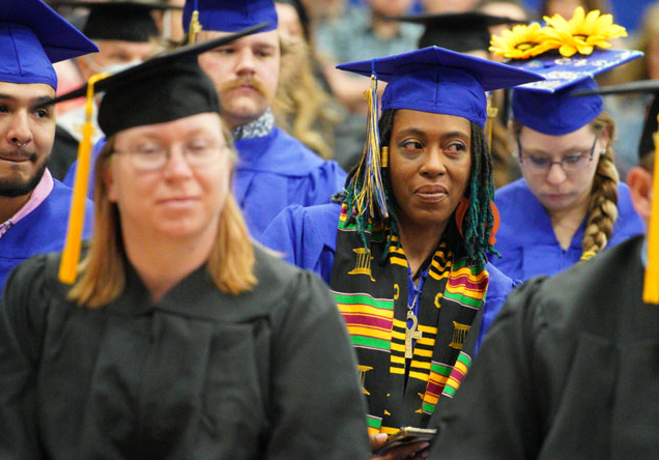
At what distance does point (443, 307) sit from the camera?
6661mm

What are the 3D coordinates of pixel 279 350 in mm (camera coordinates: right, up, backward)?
(-109, -262, -4822)

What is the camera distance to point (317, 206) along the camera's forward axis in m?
7.08

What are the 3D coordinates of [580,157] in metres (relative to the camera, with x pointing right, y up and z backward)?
(0.94, 0.27, -8.34)

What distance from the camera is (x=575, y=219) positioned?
8615 mm

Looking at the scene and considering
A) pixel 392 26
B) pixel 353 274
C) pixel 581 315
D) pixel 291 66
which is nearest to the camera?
pixel 581 315

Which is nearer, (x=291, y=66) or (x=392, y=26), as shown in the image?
(x=291, y=66)

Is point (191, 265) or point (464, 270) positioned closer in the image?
point (191, 265)

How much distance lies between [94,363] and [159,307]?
0.61 feet

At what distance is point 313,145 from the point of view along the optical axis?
11416mm

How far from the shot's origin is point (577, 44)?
8.54 m

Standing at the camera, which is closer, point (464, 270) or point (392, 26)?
point (464, 270)

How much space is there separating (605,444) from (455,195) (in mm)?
2288

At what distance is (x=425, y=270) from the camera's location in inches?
270

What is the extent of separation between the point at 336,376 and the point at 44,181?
223cm

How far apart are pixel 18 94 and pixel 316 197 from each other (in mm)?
2709

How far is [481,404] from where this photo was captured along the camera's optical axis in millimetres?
4687

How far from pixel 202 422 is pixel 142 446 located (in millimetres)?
156

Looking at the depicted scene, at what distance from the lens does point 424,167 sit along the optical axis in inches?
264

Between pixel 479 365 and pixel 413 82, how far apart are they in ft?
7.15

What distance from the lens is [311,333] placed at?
483 cm

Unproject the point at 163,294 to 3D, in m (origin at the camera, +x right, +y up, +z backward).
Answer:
(-0.37, -0.14, -4.90)

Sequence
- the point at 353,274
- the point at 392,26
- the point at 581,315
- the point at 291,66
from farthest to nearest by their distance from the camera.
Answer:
the point at 392,26
the point at 291,66
the point at 353,274
the point at 581,315
